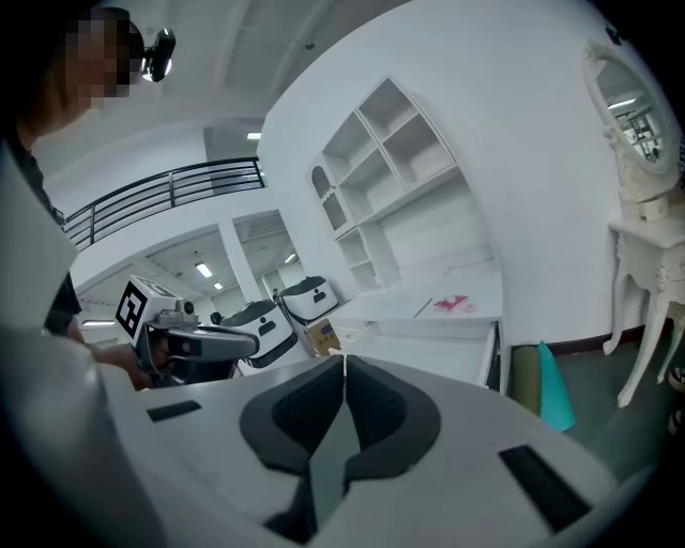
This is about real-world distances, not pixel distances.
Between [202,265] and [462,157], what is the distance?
4.178 m

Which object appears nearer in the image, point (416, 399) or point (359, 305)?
point (416, 399)

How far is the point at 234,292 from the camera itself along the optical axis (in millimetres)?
5501

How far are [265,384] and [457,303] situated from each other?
2.045 ft

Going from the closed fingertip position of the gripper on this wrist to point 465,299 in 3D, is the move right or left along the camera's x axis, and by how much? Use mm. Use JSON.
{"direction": "right", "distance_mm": 451}

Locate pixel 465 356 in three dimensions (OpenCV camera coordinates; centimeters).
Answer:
(39.8, 27.3, 42.5)

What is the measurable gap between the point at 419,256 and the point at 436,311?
2.105 feet

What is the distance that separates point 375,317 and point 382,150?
90.1 cm

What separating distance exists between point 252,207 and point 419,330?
2.755m

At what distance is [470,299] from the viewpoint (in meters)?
0.509

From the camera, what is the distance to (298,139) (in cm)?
152.5

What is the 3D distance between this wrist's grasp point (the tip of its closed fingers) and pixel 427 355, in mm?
583

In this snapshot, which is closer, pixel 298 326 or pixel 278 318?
pixel 278 318

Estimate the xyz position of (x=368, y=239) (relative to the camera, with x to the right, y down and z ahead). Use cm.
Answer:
(17.3, -25.1, 112.5)

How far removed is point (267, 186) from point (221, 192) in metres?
0.826

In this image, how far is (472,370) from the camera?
0.360m

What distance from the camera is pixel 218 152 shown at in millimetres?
2229

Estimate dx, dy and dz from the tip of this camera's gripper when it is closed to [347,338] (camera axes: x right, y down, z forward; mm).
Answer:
(26, 376, 925)

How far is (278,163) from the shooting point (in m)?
2.014

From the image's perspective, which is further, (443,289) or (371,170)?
(371,170)

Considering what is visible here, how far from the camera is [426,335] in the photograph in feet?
2.075

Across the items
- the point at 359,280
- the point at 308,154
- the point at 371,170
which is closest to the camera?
the point at 371,170

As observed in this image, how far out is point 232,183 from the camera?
2.310 metres

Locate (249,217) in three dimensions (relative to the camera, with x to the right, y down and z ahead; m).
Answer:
(-1.525, -0.915, 2.308)

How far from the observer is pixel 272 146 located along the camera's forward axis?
1.989 m

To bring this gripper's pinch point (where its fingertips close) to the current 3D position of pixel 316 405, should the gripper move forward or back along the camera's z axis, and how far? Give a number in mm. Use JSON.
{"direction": "back", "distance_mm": 34}

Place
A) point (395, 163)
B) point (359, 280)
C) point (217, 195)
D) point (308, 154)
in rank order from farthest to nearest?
point (217, 195) > point (308, 154) > point (359, 280) > point (395, 163)
